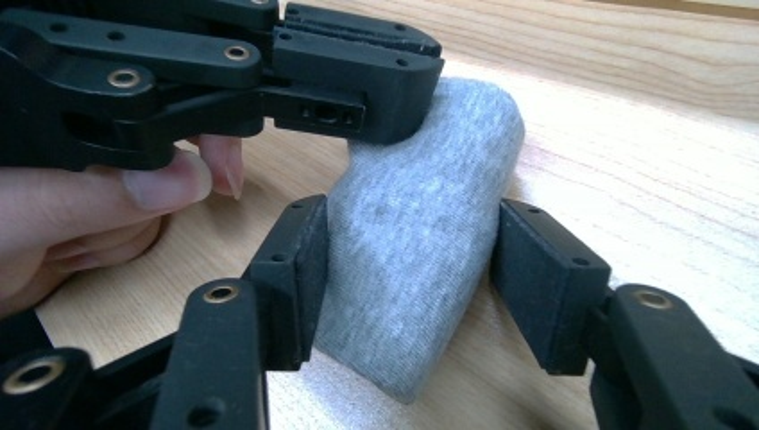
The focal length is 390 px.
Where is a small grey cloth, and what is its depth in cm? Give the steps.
Location: (419, 189)
Edge pixels: (354, 367), (466, 82)
Apparent size = √((466 - 354)² + (367 - 82)²) = 306 px
Real size ≈ 7.0 cm
Distance = focal length × real size / apparent size = 390 × 7.0 / 306 = 8.9 cm
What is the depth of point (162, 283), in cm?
14.5
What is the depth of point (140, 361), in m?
0.057
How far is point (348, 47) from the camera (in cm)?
9.0
